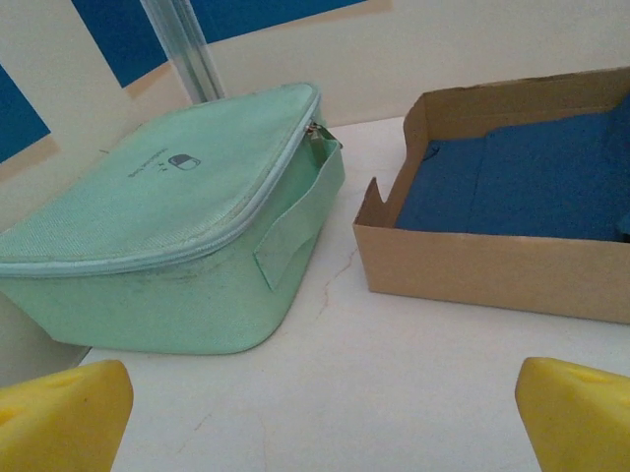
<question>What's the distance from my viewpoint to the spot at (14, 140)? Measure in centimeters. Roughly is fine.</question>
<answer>The spot at (14, 140) appears at a camera distance of 32 centimeters.</answer>
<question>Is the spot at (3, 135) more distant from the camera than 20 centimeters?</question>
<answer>Yes</answer>
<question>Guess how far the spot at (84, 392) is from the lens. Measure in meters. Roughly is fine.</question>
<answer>In this image, the depth of the spot at (84, 392) is roughly 0.08 meters.</answer>
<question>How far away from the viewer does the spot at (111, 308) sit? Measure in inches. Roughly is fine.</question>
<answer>The camera is separated from the spot at (111, 308) by 10 inches.</answer>
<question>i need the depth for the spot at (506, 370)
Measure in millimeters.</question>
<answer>Measured from the camera, the spot at (506, 370) is 197 millimeters away.</answer>
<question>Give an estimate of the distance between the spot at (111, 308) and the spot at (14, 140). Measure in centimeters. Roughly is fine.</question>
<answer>Between the spot at (111, 308) and the spot at (14, 140), the distance is 19 centimeters.</answer>
